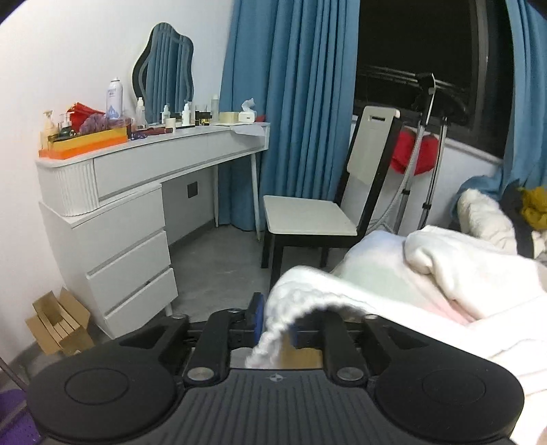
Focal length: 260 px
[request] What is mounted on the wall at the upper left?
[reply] A wavy-edged mirror
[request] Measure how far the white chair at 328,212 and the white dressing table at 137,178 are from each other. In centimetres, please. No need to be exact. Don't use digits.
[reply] Eighty-nine centimetres
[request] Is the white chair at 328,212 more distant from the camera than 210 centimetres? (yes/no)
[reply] No
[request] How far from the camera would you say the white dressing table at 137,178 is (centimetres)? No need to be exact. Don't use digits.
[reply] Seventy-six centimetres
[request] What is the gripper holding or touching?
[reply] It is holding a piece of white fabric.
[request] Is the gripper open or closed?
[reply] It looks closed on fabric
